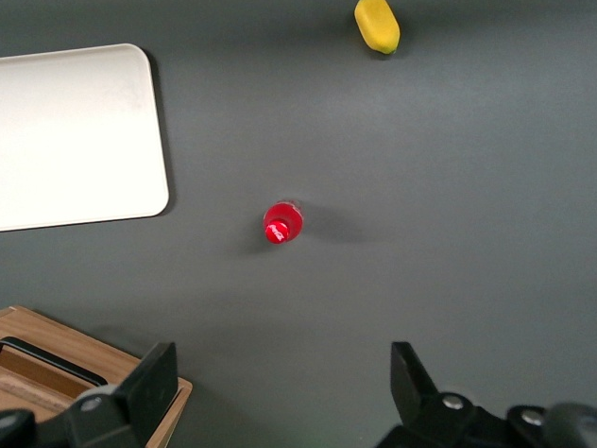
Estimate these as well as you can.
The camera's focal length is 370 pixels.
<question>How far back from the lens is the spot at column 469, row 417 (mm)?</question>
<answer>The spot at column 469, row 417 has a depth from the camera of 90mm.</answer>
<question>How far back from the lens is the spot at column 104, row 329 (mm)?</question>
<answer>The spot at column 104, row 329 has a depth from the camera of 638mm.</answer>
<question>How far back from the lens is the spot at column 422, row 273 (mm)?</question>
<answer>The spot at column 422, row 273 has a depth from the camera of 613mm.</answer>
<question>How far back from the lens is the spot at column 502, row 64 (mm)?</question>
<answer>The spot at column 502, row 64 has a depth from the camera of 569mm.</answer>
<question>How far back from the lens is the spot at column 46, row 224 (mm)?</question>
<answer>The spot at column 46, row 224 has a depth from the camera of 614mm.</answer>
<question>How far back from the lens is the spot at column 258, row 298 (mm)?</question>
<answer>The spot at column 258, row 298 has a depth from the camera of 624mm.</answer>
